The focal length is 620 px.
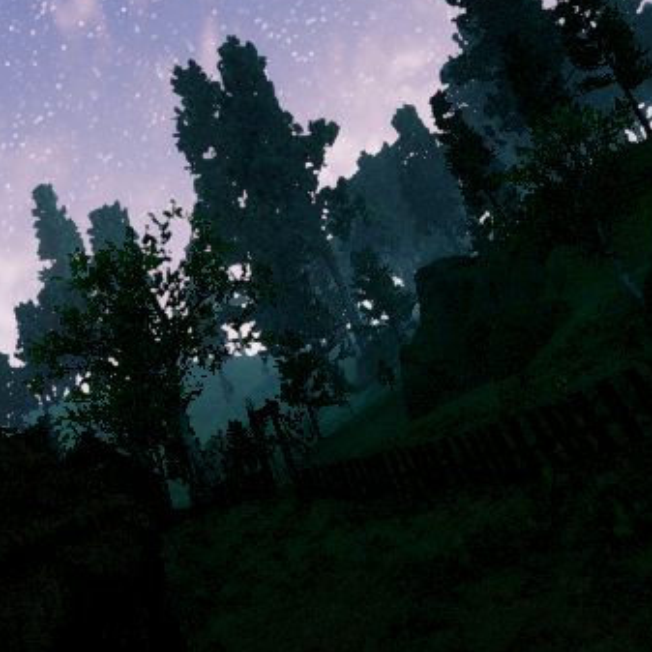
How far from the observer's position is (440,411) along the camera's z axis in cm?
4428

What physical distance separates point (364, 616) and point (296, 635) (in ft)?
6.02

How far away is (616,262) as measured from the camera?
2891 cm

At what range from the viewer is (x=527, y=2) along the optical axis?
73.5 metres

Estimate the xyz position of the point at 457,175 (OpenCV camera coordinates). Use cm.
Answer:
(1281, -1506, 6223)

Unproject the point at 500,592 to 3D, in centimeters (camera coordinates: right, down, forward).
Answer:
(290, 452, 1182)

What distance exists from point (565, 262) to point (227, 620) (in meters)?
39.5

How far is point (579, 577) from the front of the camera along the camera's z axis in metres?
10.7

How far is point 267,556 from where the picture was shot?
2025 cm

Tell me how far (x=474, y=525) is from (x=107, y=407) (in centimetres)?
4516

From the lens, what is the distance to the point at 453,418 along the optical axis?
34.4 m

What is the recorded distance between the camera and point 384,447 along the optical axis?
34680 mm

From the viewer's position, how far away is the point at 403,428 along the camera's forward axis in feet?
143

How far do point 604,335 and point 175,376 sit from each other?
70.6 ft

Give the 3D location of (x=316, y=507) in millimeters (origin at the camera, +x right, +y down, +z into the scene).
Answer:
(-445, 6071, 22009)

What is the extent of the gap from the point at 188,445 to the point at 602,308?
2421 cm

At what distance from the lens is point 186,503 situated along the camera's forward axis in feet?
257

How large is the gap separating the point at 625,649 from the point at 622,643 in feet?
0.36
